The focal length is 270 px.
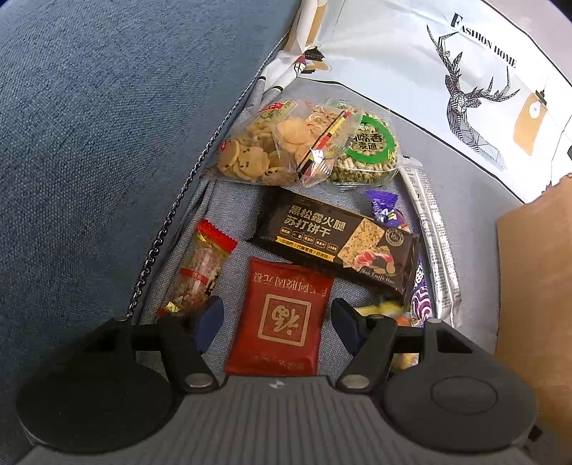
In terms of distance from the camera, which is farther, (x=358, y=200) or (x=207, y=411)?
(x=358, y=200)

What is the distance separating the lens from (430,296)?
19.0 centimetres

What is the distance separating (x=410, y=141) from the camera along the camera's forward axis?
0.823 feet

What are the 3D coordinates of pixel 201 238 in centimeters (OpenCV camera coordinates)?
(-5.0, -0.1, 16.5)

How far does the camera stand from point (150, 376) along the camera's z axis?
0.057 m

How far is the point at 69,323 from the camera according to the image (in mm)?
69

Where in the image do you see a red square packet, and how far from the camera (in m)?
[282,318], 0.158 m

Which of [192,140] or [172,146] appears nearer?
[172,146]

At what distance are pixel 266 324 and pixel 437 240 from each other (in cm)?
16.1

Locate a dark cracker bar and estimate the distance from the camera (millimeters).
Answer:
(336, 243), 163 millimeters

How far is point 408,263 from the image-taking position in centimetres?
15.7

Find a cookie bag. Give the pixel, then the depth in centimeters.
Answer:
(271,147), 16.0 centimeters

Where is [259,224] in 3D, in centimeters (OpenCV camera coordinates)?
(-1.3, -1.0, 17.6)

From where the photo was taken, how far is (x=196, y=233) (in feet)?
0.555

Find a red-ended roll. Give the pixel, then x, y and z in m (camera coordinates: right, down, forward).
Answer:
[200,268], at (-0.048, 0.018, 0.157)

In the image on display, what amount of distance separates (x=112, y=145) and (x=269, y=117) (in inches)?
4.24

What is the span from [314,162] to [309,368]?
12.3cm

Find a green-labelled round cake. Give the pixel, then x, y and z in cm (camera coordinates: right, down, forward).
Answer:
(372,147), at (7.7, -7.6, 20.0)

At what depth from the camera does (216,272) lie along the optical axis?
0.534 feet

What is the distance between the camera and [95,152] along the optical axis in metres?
0.068

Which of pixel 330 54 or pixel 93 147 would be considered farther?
pixel 330 54

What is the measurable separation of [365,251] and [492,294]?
0.585 feet
